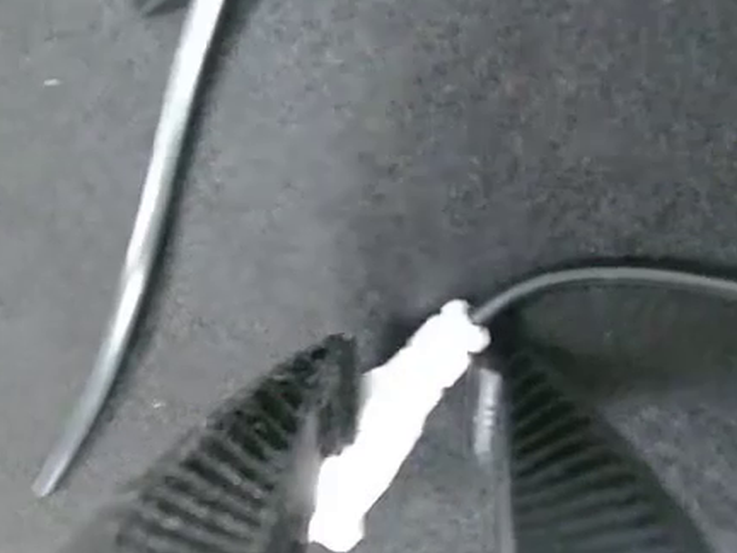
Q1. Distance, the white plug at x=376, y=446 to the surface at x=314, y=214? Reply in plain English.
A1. distance from the white plug at x=376, y=446 to the surface at x=314, y=214 is roughly 3.9 centimeters

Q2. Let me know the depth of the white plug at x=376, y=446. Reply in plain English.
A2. The depth of the white plug at x=376, y=446 is 12.7 centimeters.

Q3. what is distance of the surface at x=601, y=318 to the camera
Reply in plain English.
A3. Measured from the camera, the surface at x=601, y=318 is 10.5 centimeters away.

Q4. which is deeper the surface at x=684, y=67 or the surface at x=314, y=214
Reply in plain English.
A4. In this photo, of the surface at x=684, y=67 and the surface at x=314, y=214, the more distant one is the surface at x=314, y=214.

